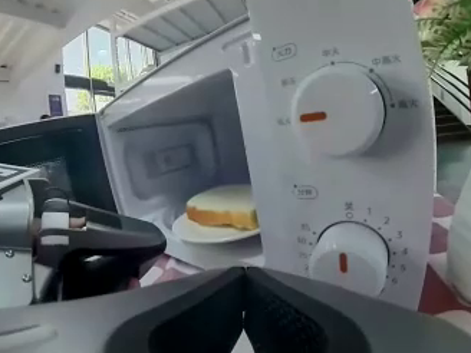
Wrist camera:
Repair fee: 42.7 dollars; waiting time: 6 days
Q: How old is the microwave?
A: The photo can't tell us that.
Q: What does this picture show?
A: A white microwave with its door open and a piece of bread or cake on a plate inside, seen past dark gripper parts, with a robotic gripper at the left.
Q: Jaw opening for the control knobs near 339,111?
A: 3.8 cm
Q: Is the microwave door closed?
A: No, it's open.
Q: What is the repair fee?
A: 42.7 dollars
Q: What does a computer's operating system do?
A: It manages the computer's hardware and lets other programs run.
